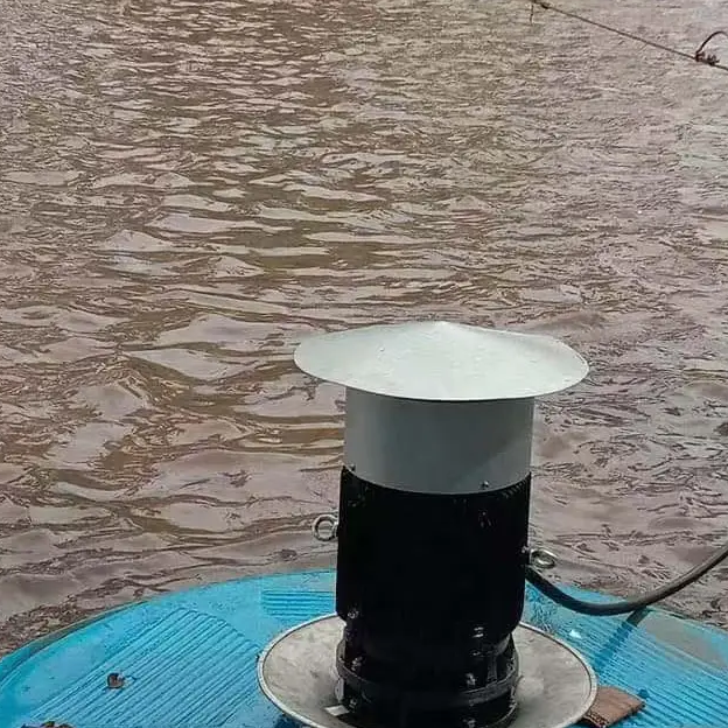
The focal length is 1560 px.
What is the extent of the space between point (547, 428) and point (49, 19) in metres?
9.20

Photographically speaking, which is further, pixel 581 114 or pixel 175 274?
pixel 581 114

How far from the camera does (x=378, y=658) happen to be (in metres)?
3.14

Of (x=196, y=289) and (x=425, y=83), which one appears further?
(x=425, y=83)

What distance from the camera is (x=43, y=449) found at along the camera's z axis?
18.3 ft

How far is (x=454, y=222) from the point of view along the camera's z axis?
8.60 meters

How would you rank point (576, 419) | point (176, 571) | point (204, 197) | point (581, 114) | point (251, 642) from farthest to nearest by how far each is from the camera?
point (581, 114) → point (204, 197) → point (576, 419) → point (176, 571) → point (251, 642)

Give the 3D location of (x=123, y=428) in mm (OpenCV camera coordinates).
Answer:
(-891, 240, 5780)

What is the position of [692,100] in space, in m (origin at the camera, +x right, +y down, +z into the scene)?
(2.47, -1.97, 11.88)

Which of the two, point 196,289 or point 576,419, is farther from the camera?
point 196,289

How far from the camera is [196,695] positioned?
3.53 meters

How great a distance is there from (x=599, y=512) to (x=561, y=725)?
7.32 ft

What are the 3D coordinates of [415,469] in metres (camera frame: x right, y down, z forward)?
(0.10, 0.20, 2.99)

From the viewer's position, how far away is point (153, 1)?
50.2ft

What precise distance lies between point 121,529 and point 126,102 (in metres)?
6.46

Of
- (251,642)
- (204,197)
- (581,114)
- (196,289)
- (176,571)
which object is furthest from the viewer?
(581,114)

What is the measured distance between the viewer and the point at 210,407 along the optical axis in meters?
6.01

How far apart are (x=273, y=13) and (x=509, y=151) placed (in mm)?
5556

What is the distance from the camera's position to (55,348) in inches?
257

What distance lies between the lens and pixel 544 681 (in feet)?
11.1

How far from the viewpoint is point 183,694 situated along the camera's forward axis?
11.6 feet

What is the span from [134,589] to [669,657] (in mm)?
1675

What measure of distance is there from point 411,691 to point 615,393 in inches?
133
